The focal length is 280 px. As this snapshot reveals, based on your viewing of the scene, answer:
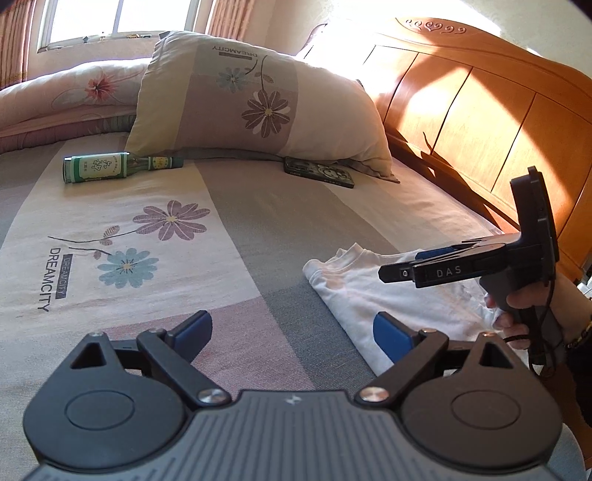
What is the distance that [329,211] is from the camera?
0.474 m

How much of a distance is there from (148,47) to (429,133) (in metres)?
2.203

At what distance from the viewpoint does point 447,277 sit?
7.65 inches

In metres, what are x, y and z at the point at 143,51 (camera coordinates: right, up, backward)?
(-1.220, 1.612, -1.561)

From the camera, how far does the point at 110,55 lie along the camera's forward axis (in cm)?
142.1

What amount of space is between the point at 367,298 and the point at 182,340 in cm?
23.3

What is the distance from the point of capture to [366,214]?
0.497m

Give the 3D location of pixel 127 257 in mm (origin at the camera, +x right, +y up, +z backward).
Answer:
(-195, -9, -285)

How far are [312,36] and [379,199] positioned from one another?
58.67 inches

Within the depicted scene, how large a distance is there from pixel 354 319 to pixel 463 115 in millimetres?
848

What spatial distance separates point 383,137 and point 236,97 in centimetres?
40.6

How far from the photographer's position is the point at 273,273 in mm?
318

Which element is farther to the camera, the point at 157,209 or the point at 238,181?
the point at 238,181

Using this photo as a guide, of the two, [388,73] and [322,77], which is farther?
[388,73]

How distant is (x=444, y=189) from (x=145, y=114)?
881mm

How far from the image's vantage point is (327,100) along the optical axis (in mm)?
588

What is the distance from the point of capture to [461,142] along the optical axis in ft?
2.395

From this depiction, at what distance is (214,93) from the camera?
0.476m

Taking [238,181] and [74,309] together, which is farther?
[238,181]

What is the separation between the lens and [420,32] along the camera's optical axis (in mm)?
807

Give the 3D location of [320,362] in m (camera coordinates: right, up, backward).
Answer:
(0.026, -0.103, -0.235)

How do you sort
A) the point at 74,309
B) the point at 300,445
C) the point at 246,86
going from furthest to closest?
the point at 246,86 → the point at 74,309 → the point at 300,445

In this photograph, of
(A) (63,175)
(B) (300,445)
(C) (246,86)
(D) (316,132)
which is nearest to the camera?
(B) (300,445)
